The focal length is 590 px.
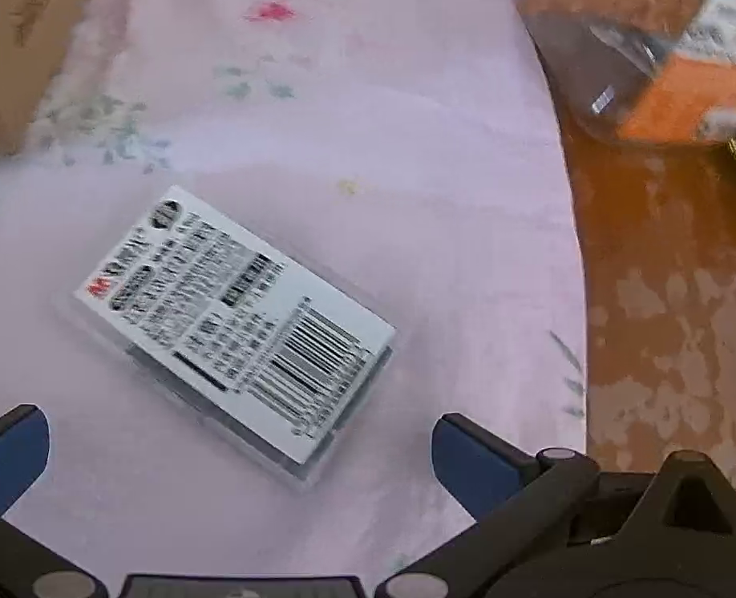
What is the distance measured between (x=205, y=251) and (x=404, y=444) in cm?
7.6

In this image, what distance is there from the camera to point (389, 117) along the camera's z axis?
0.200 meters

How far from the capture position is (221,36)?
0.203 metres

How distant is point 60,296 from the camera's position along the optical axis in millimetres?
155

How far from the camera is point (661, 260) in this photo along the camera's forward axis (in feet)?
0.668

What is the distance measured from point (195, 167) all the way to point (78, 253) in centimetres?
4.6

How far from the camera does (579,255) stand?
194 millimetres

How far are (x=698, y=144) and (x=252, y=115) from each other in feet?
0.618

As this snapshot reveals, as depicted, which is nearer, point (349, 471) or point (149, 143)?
point (349, 471)

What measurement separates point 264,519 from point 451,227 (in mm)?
104

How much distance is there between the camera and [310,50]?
20.7 centimetres

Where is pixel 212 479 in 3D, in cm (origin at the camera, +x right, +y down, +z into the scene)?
(-3.9, 4.7, 14.5)

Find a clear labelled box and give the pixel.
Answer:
(239, 332)

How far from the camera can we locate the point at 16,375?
0.143 meters

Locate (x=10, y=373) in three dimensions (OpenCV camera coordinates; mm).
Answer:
(-97, 22, 143)

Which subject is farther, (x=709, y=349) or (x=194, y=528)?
(x=709, y=349)

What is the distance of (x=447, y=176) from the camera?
0.640 ft
